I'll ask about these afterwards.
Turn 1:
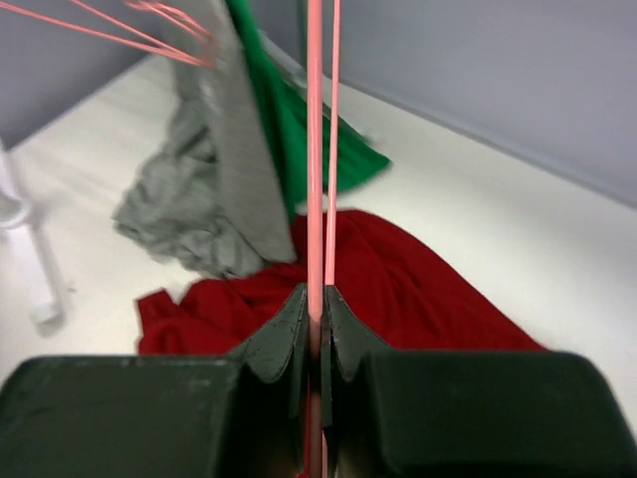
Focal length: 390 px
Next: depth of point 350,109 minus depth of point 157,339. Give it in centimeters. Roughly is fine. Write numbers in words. Thirty centimetres
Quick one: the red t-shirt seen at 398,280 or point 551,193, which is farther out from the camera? Point 551,193
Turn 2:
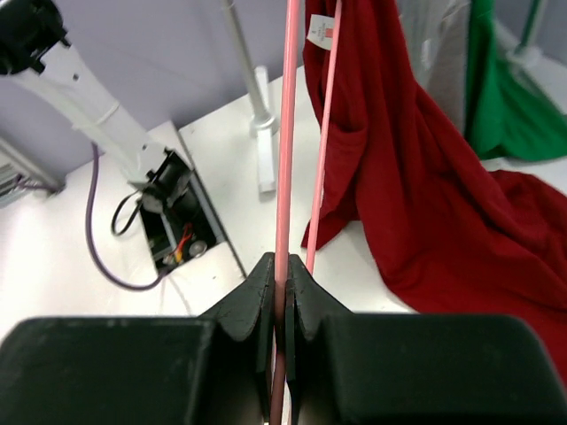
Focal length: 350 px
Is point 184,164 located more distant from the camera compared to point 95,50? No
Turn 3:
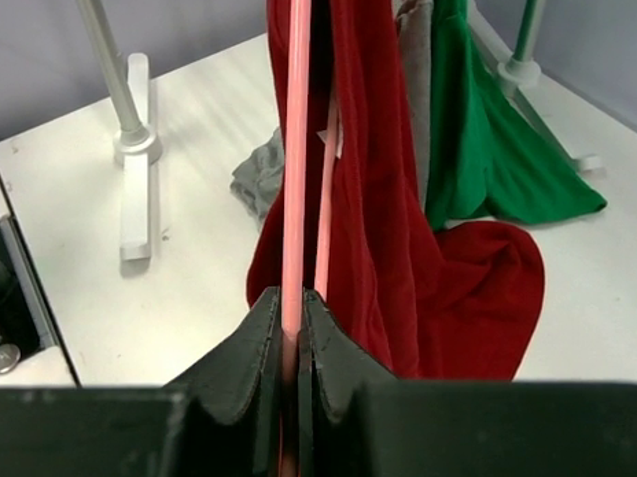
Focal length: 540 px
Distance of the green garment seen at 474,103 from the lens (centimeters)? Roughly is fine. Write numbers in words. Forty-three centimetres
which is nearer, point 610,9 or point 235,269 Point 235,269
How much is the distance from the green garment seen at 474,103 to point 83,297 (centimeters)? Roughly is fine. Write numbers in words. Forty-three centimetres
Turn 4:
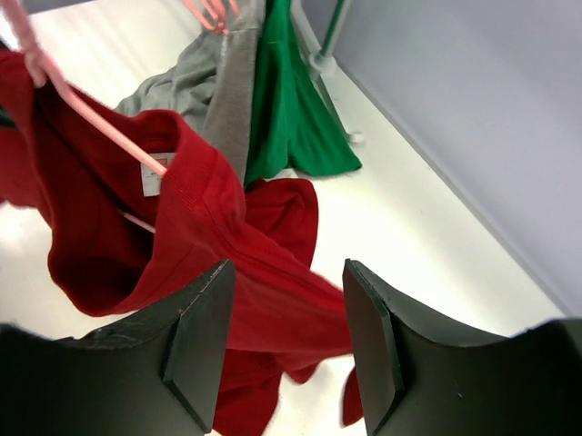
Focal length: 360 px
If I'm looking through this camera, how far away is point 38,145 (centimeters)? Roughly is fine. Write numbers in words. Fifteen centimetres
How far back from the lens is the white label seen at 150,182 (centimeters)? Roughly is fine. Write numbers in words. Nineteen centimetres
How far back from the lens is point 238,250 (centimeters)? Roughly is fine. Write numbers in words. Seventeen centimetres
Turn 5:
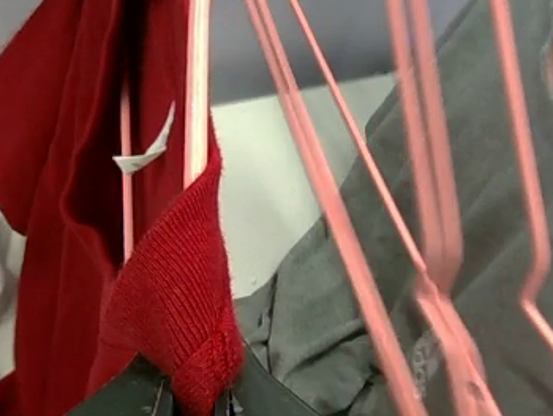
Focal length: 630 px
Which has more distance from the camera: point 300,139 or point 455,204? Point 300,139
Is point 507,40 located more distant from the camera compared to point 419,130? No
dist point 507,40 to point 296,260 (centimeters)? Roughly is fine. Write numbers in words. Twenty-four centimetres
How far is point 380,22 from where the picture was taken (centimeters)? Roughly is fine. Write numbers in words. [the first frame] Sixty-five centimetres
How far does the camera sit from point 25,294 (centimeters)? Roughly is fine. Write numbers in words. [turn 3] Fifty-six centimetres
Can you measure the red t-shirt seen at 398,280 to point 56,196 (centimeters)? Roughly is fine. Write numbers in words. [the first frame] Fifty-two centimetres
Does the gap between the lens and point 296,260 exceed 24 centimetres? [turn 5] Yes
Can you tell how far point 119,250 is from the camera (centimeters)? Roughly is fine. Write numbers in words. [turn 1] Fifty-four centimetres
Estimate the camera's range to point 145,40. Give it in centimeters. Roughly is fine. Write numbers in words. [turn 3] Seventy-seven centimetres
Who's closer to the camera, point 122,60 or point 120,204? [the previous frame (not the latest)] Point 120,204
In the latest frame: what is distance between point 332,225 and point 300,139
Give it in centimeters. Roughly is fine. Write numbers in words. Eleven centimetres
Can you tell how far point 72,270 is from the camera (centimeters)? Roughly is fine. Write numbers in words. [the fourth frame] Twenty-one centimetres
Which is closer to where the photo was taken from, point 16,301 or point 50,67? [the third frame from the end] Point 16,301
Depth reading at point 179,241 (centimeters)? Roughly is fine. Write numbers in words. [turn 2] Sixty-one centimetres
